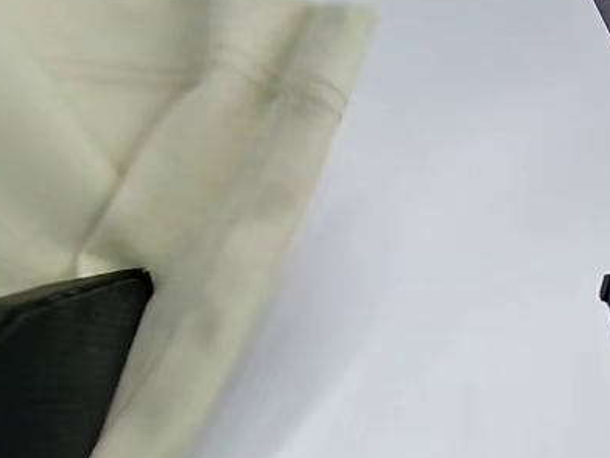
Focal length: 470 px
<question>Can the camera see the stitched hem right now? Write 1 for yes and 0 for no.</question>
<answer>1</answer>
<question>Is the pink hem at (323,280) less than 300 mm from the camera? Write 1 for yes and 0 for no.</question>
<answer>I don't see a pink hem.</answer>
